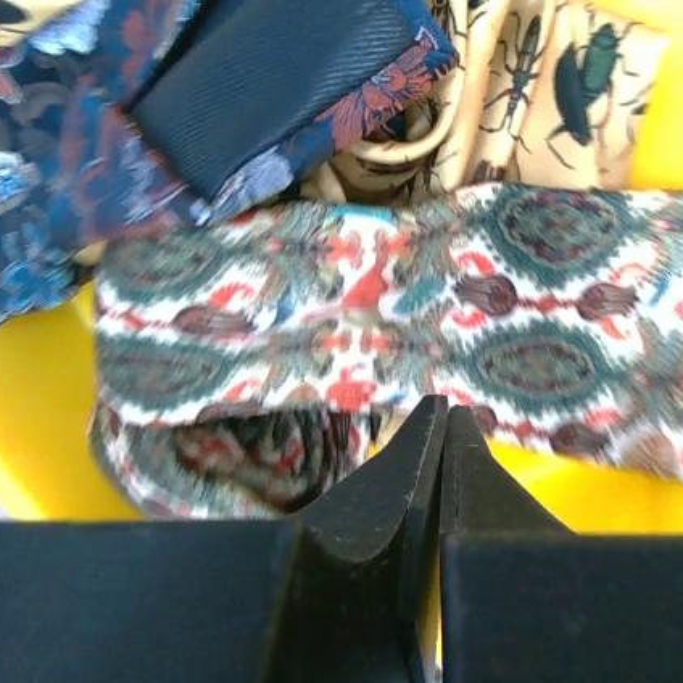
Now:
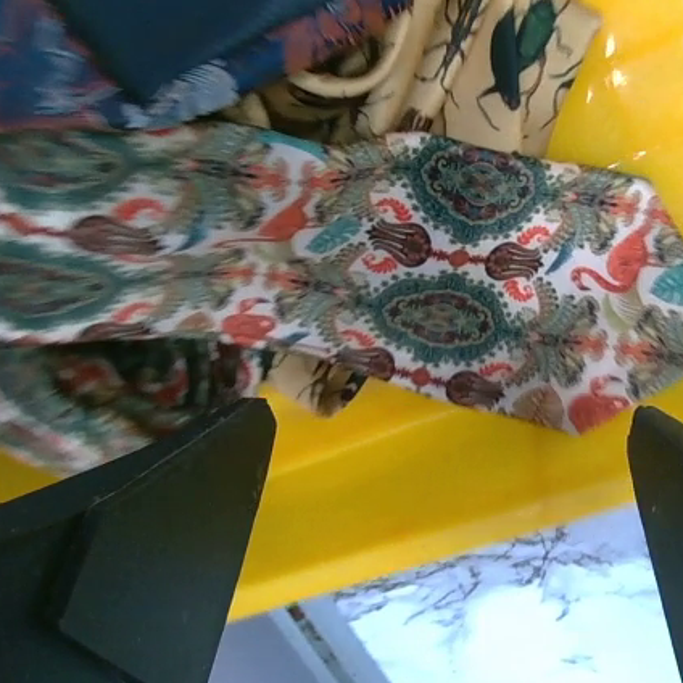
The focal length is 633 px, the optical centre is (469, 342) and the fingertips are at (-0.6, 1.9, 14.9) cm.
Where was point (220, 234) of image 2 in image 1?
[307, 307]
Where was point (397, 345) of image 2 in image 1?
[496, 399]
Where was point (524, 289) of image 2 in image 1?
[622, 328]
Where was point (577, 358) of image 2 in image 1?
out of view
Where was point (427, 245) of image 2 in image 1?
[513, 295]
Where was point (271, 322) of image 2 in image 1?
[372, 386]
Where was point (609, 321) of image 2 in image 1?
out of view
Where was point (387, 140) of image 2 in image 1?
[457, 196]
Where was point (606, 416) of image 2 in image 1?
out of view
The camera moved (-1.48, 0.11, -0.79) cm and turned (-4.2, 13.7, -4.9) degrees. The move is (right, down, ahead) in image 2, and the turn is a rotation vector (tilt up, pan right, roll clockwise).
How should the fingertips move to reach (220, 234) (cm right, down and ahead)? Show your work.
Match in image 1: (307, 307)
Lens distortion: small
With the camera's turn undone = (307, 307) rotated by (4.2, -13.7, 4.9) degrees = (136, 232)
Disparity in x = 136 - 220 = -84 px
Pixels from centre = 136 - 469 = -333 px
Depth = (focal length · move right - pixels from centre · move ahead) / disparity = (633 · (-1.48) - (-333) · (-0.79)) / (-84) = (-936.84 - 263.07) / (-84) = -1199.91 / (-84) = 14.3 cm
Right of the camera = (x - centre x) · depth / focal length = (220 - 469) · 14.3 / 633 = -5.6 cm
Down from the camera = (y - centre y) · depth / focal length = (234 - 342) · 14.3 / 633 = -2.4 cm
From the fingertips = (right, down, depth) - fingertips = (-5.6, -2.4, 14.3) - (-0.6, 1.9, 14.9) = (-5.0, -4.3, -0.6) cm
Between the fingers? no
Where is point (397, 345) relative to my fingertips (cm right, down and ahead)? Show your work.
Match in image 1: (496, 399)
Lens distortion: small
With the camera's turn undone = (496, 399) rotated by (4.2, -13.7, 4.9) degrees = (340, 348)
Disparity in x = 340 - 397 = -57 px
Pixels from centre = 340 - 469 = -129 px
Depth = (focal length · move right - pixels from centre · move ahead) / disparity = (633 · (-1.48) - (-129) · (-0.79)) / (-57) = (-936.84 - 101.91) / (-57) = -1038.75 / (-57) = 18.2 cm
Right of the camera = (x - centre x) · depth / focal length = (397 - 469) · 18.2 / 633 = -2.1 cm
Down from the camera = (y - centre y) · depth / focal length = (345 - 342) · 18.2 / 633 = 0.1 cm
From the fingertips = (right, down, depth) - fingertips = (-2.1, 0.1, 18.2) - (-0.6, 1.9, 14.9) = (-1.5, -1.8, 3.3) cm
Between the fingers? no
